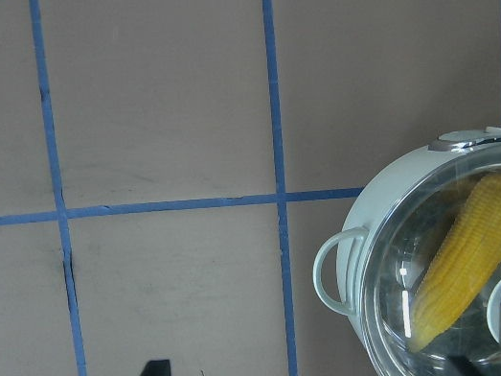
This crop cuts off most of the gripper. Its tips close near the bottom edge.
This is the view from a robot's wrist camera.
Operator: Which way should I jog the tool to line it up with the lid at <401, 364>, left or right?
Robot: right
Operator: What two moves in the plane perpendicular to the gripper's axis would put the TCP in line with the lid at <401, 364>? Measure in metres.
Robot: right 0.098 m / down 0.094 m
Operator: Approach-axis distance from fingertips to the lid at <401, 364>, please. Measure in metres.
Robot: 0.199 m
